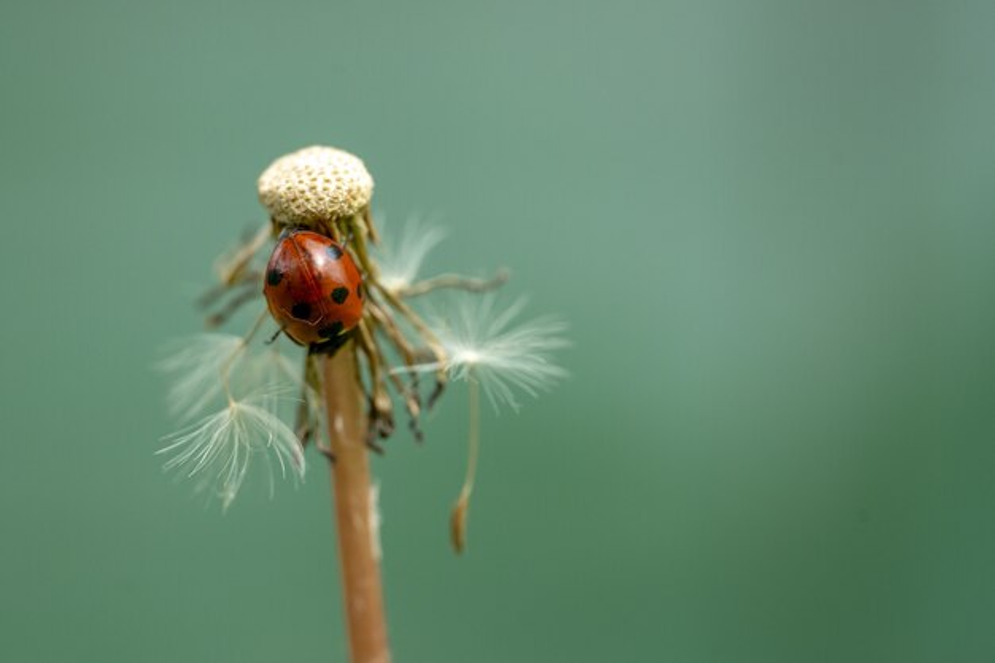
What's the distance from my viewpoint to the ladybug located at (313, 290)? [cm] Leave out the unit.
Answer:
9.8
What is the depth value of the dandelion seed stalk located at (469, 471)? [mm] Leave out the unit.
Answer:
111
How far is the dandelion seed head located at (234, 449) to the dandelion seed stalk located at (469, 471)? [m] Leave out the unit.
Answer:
0.014
